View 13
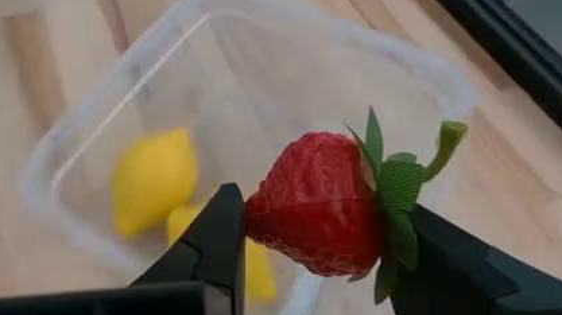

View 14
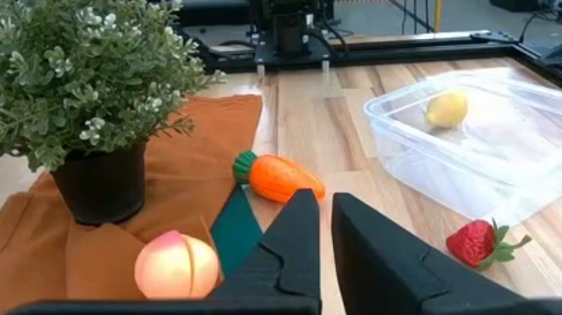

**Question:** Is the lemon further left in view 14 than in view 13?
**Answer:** no

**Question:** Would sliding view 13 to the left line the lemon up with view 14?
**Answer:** no

